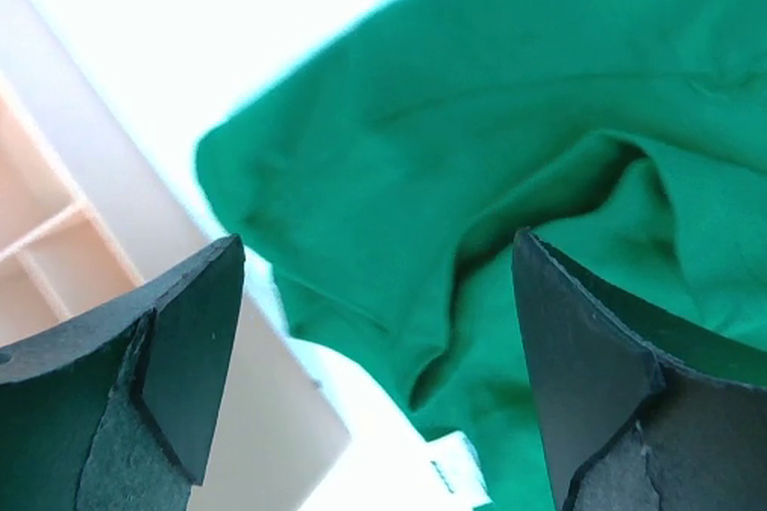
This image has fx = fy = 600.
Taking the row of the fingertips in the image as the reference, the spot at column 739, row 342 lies below it.
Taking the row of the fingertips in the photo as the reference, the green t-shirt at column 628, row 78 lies above it.
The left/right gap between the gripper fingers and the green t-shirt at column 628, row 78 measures 6.9 centimeters right.
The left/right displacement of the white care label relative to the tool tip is 3.1 centimeters right.
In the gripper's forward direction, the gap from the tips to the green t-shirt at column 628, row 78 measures 4.2 centimeters.
